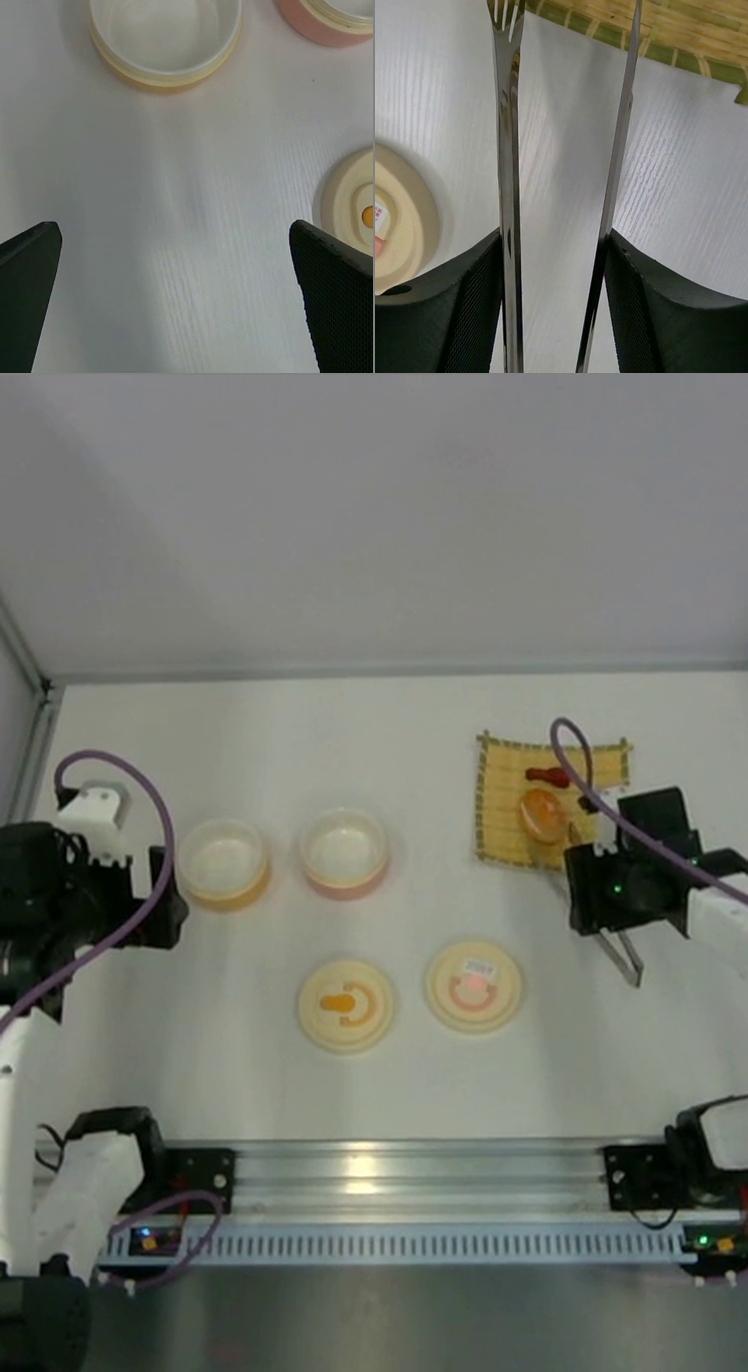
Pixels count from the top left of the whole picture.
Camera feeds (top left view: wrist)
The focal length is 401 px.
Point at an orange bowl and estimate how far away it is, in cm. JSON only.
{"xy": [165, 9], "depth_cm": 32.9}
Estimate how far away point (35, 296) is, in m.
0.125
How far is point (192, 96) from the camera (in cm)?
33.7
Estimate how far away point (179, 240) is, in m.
0.334
